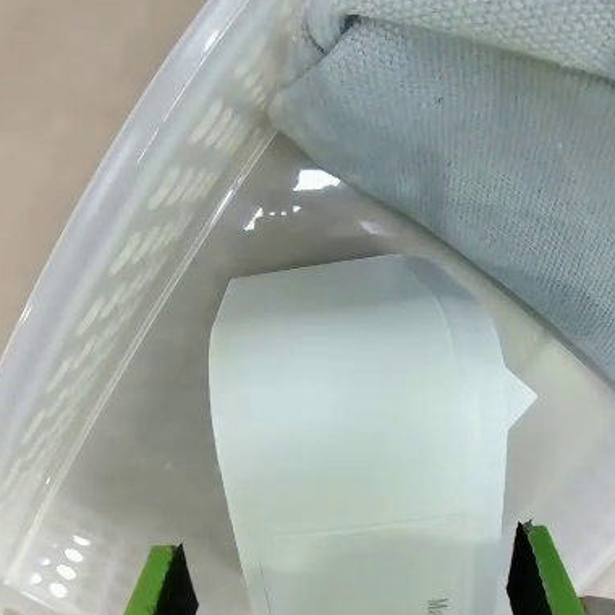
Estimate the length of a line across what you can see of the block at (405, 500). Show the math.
True size: about 4.9 cm
Opposite edges: (228, 505), (503, 498)
Size in the image = sqrt((503 - 228)^2 + (505 - 498)^2) = 275 px
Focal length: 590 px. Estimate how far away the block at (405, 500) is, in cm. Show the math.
Depth = focal length * true size / size in the image = 590 * 4.9 / 275 = 10.5 cm
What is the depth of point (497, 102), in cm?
8.0
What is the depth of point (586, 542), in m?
0.19
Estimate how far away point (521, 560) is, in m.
0.13
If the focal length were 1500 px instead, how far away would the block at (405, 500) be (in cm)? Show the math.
Depth = focal length * true size / size in the image = 1500 * 4.9 / 275 = 26.7 cm
